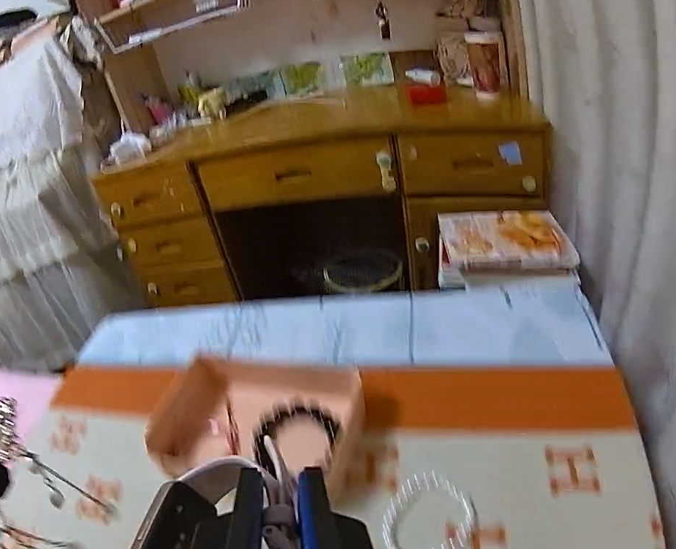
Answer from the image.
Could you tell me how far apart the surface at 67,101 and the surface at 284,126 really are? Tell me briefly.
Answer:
That's roughly 696 millimetres.
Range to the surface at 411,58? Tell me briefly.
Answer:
I'd say 1307 millimetres.
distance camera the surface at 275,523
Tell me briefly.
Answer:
Its depth is about 104 millimetres.
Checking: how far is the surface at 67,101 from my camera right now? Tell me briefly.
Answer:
About 1121 millimetres.
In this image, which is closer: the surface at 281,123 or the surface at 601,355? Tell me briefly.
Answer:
The surface at 601,355 is nearer.
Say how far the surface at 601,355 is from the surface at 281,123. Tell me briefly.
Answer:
~935 millimetres
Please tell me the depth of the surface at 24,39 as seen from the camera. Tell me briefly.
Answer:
The camera is 1066 millimetres from the surface at 24,39.
